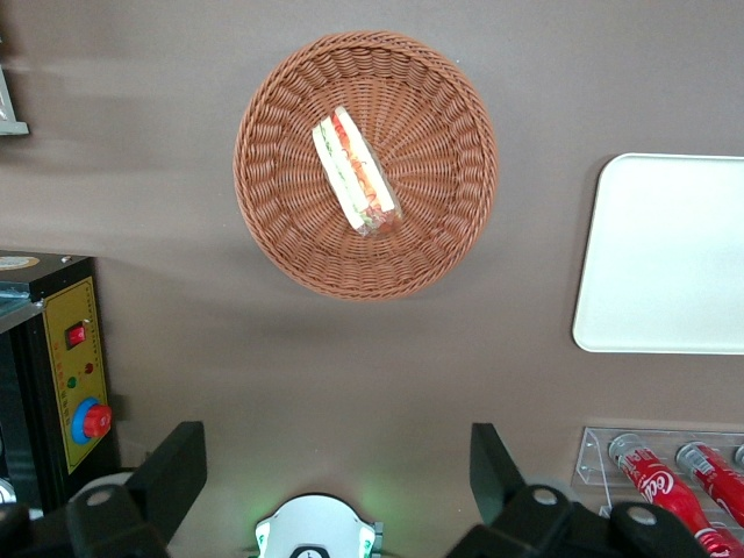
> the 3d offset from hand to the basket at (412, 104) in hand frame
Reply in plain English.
Estimate: 57 mm to the right, 199 mm up and 396 mm forward.
